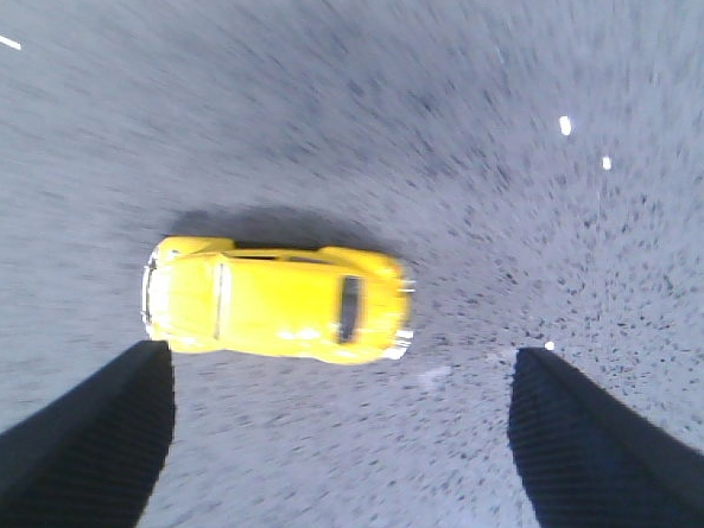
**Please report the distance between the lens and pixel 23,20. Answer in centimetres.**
26.6 cm

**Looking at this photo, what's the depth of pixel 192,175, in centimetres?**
26.1 cm

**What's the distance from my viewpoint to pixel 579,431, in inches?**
3.6 in

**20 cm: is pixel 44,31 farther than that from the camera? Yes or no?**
yes

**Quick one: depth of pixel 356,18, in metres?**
0.251 m

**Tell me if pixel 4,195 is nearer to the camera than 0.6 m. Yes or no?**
yes

